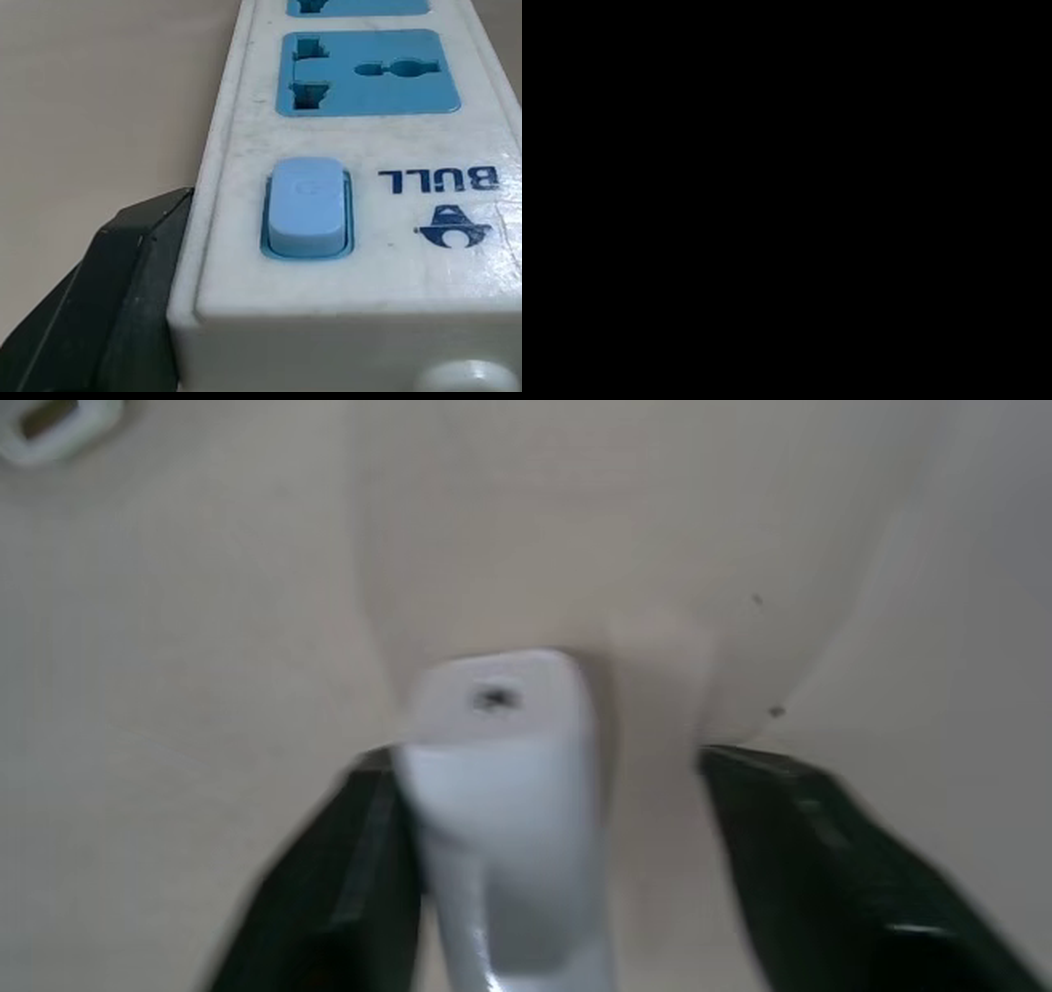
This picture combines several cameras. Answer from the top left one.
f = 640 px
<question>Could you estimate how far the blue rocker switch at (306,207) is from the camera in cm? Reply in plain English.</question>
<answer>It's roughly 9 cm from the lens.</answer>
